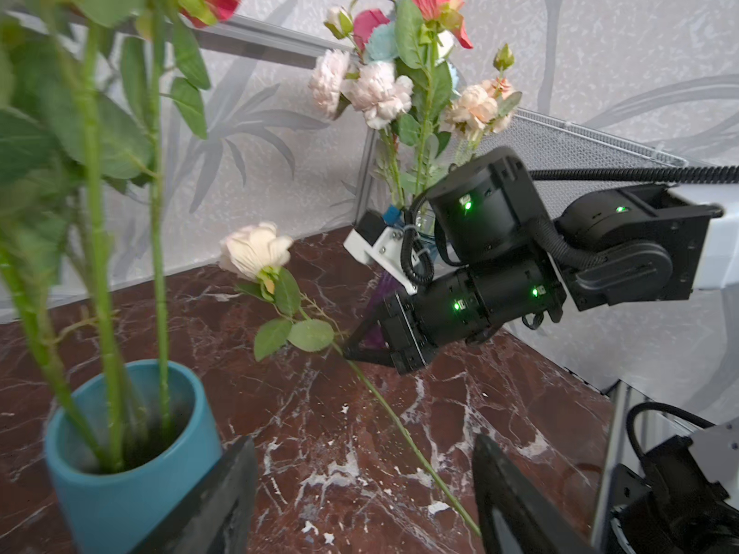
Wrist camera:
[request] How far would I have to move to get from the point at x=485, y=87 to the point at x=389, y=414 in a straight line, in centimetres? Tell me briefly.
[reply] The point at x=485, y=87 and the point at x=389, y=414 are 48.4 centimetres apart.
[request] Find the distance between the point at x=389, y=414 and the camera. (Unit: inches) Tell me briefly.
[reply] The estimated depth of the point at x=389, y=414 from the camera is 17.8 inches.
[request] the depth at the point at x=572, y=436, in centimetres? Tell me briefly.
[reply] From the viewpoint of this photo, the point at x=572, y=436 is 50.2 centimetres away.
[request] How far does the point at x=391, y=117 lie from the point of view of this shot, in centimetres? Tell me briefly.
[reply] Along the camera's viewing axis, the point at x=391, y=117 is 37.2 centimetres out.
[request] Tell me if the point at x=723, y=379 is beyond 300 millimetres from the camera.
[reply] yes
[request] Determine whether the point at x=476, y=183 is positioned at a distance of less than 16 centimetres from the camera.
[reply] no
